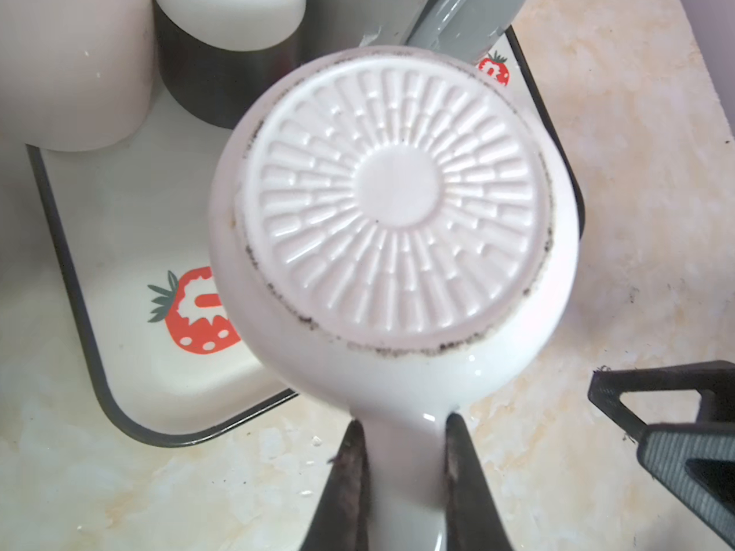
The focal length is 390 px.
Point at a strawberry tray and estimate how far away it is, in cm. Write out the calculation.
Pixel: (124, 228)
Edges: (128, 139), (210, 438)
Span in the image = sqrt((210 - 128)**2 + (438 - 139)**2) = 310 px
True span ~ 16.6 cm
Distance from the camera = focal length * true span / span in the image = 390 * 16.6 / 310 = 20.9 cm
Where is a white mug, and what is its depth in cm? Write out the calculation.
Pixel: (390, 205)
Edges: (279, 375), (576, 216)
Span in the image = sqrt((576 - 279)**2 + (375 - 216)**2) = 337 px
True span ~ 7.5 cm
Distance from the camera = focal length * true span / span in the image = 390 * 7.5 / 337 = 8.7 cm
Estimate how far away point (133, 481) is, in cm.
19.9
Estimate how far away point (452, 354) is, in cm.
7.7
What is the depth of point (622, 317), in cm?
34.7
